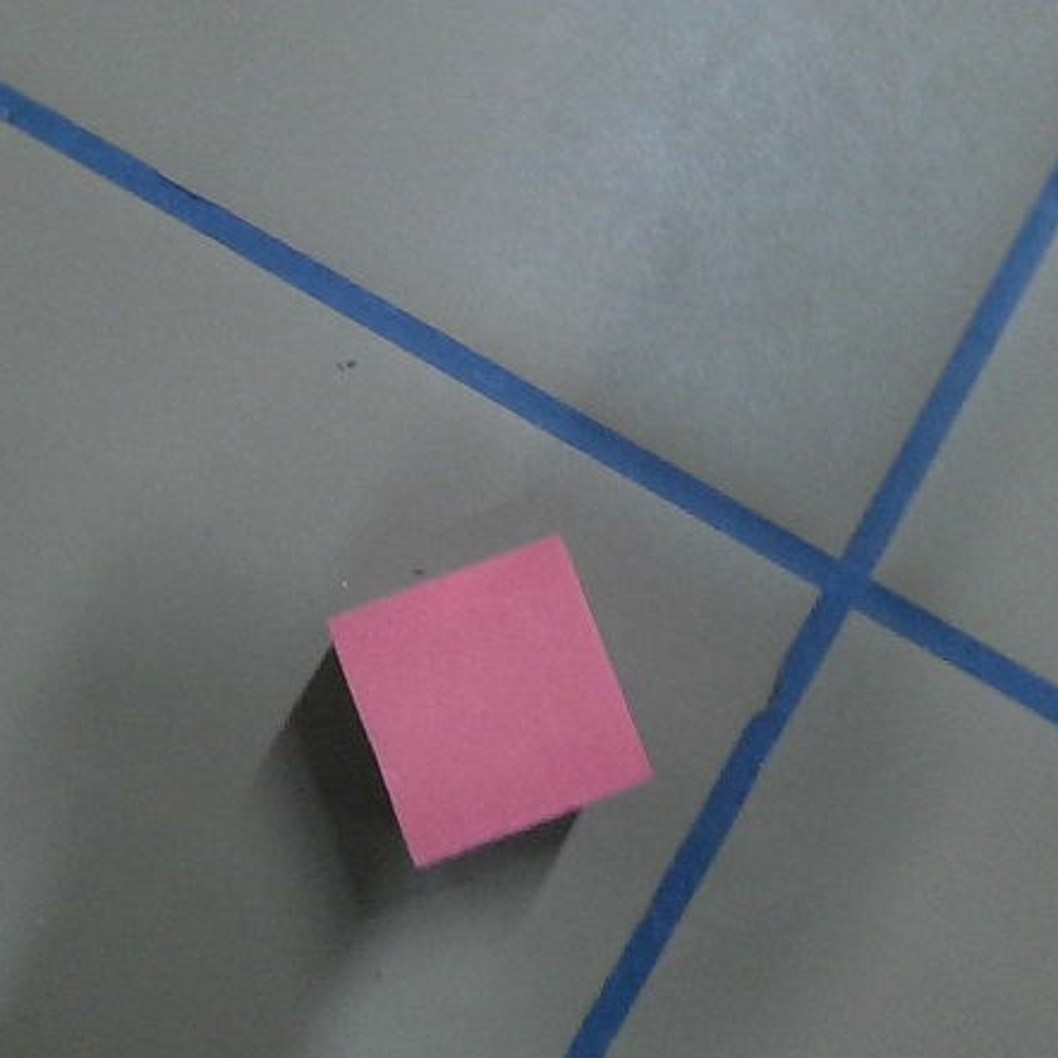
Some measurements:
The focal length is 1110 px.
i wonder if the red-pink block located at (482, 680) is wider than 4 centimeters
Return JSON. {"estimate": true}
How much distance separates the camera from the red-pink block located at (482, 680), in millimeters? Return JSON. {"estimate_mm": 259}
